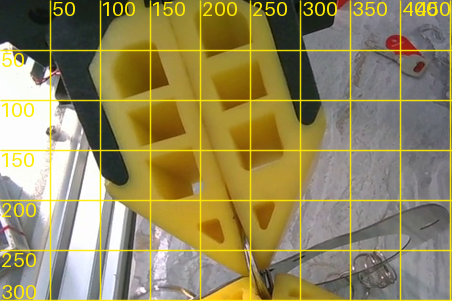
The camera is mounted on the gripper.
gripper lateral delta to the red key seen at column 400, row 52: right by 130 millimeters
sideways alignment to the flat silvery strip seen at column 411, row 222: right by 106 millimeters
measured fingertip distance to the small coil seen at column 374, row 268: 173 millimeters
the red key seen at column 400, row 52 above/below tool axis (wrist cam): up by 20 millimeters
